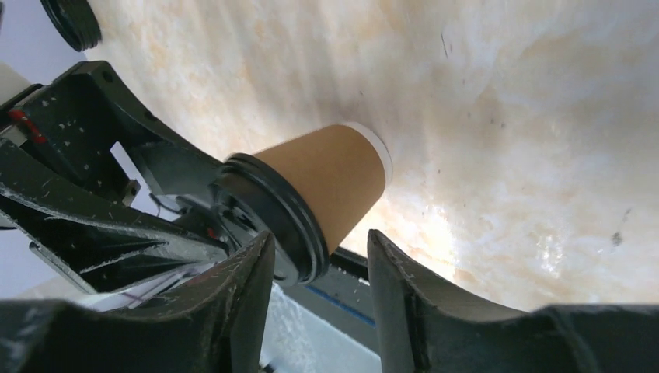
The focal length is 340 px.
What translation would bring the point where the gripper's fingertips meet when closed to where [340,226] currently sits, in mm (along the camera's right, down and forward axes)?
(10, 1, 44)

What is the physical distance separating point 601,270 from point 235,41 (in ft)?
0.996

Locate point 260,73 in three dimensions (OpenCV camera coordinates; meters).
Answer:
(-0.059, -0.099, 0.288)

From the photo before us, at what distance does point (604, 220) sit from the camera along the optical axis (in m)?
0.158

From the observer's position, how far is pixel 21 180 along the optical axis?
5.81 inches

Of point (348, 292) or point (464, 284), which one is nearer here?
point (464, 284)

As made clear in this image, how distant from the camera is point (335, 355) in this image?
0.491m

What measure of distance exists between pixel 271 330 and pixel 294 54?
58.5cm

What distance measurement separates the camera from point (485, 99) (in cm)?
16.9

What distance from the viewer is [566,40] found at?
0.442 ft

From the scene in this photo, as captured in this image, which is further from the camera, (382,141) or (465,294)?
(382,141)

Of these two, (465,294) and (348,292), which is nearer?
(465,294)

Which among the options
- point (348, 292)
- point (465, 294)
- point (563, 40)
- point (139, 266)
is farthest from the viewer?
point (348, 292)

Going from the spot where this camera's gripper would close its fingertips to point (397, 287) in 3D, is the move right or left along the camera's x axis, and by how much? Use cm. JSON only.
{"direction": "right", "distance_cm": 2.2}

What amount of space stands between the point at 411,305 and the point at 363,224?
8.65 inches

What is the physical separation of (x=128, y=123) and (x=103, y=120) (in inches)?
0.60

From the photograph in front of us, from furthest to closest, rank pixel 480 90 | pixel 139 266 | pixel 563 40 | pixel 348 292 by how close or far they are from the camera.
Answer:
1. pixel 348 292
2. pixel 139 266
3. pixel 480 90
4. pixel 563 40

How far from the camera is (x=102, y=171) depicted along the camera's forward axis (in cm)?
21.0

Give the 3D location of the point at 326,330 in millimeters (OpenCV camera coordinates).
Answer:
(-5, 198, 468)

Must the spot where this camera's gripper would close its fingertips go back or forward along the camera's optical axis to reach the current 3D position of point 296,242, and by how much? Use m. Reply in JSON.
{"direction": "forward", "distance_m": 0.024}

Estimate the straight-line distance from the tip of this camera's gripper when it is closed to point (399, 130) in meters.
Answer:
0.101

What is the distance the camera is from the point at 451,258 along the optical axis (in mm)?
241

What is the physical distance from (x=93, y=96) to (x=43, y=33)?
2.112 ft

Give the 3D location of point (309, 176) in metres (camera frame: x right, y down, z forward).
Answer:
(-0.011, -0.007, 0.185)

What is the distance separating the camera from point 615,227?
0.157 metres

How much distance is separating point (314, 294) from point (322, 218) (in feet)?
0.917

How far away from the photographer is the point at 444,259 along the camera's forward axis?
24.6cm
